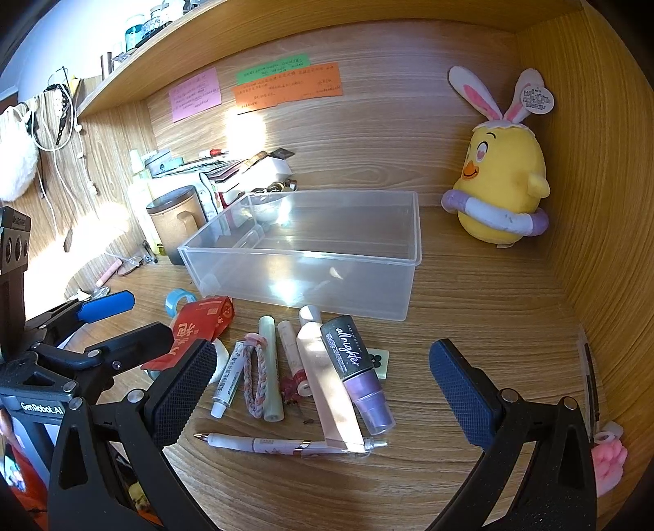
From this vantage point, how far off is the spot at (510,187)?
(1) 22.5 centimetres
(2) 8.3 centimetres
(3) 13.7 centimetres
1
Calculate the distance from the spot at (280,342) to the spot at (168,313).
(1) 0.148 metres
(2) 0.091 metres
1
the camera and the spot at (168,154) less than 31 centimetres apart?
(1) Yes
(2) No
2
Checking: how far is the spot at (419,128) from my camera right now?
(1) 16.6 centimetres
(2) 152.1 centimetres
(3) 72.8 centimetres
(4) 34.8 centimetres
4
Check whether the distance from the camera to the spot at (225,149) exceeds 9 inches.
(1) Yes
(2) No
1
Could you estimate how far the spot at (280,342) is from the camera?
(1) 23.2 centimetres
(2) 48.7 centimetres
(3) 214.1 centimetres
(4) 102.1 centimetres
1
